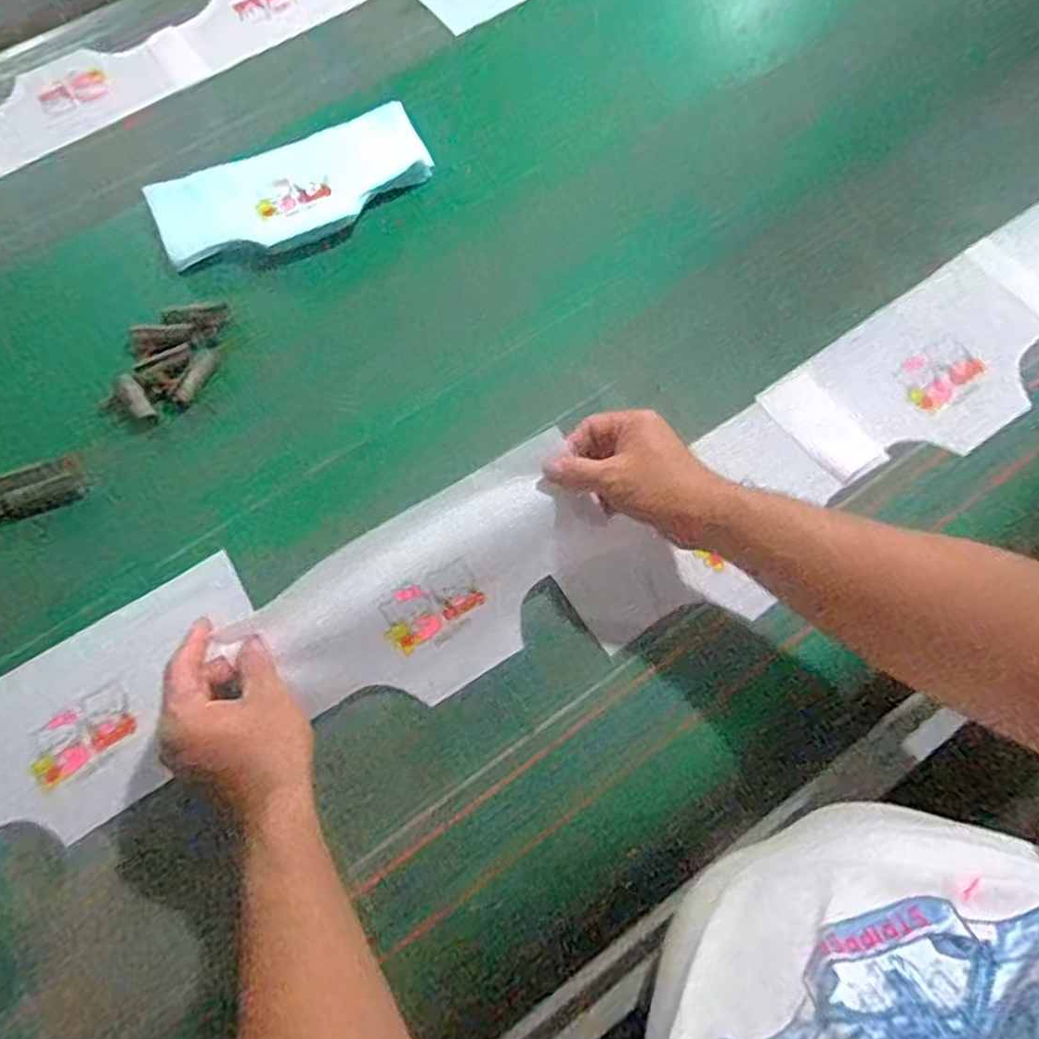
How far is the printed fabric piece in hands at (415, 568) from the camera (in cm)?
57.6
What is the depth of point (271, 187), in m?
0.766
